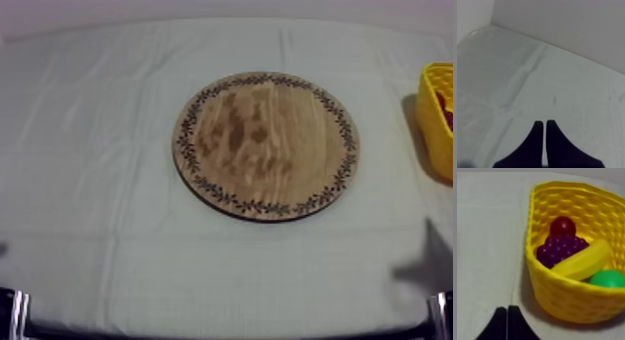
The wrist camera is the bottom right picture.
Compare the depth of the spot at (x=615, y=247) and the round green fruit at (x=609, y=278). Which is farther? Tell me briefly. That's the spot at (x=615, y=247).
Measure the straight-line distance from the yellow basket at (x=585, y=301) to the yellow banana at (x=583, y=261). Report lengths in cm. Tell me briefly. Somewhere around 7.7 centimeters.
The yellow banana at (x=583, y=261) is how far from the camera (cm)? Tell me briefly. Its depth is about 30.1 centimeters.
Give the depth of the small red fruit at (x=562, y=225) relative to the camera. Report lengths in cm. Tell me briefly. 37.3 centimeters or so.
